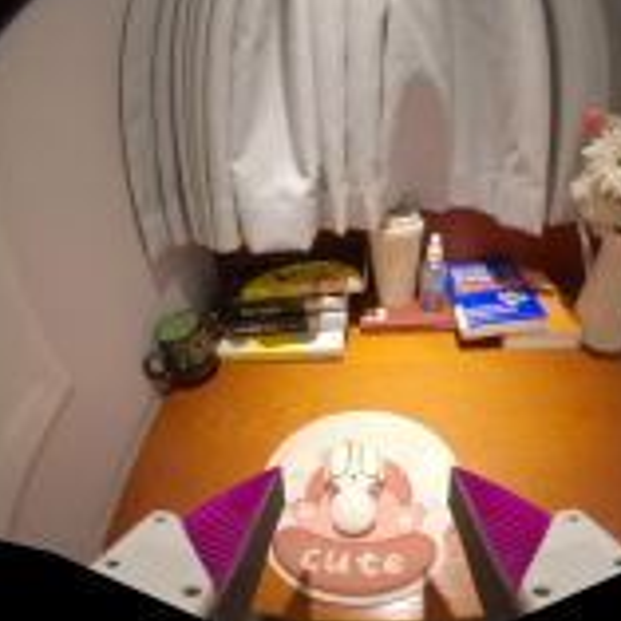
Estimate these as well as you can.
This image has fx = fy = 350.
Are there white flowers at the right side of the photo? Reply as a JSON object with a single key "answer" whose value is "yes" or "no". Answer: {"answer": "yes"}
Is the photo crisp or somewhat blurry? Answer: The photo is somewhat blurry, with fine details hard to make out.
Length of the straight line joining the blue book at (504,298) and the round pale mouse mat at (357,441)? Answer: Approx. 33.8 cm
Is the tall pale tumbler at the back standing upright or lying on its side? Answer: The tumbler is standing upright.
